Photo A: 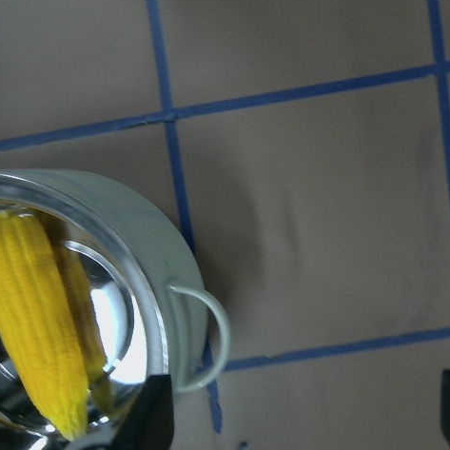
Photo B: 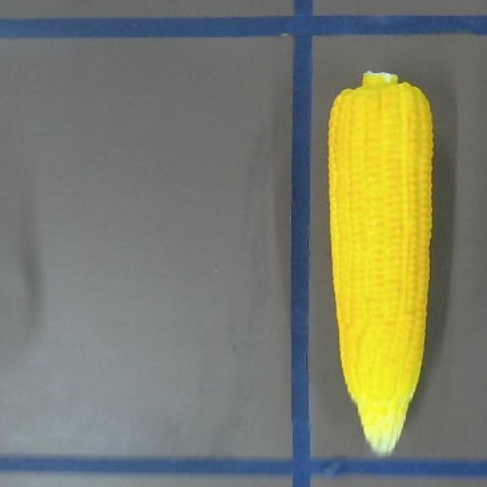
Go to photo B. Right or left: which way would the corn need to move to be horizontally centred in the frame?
Left.
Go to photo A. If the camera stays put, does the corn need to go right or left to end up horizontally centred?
Right.
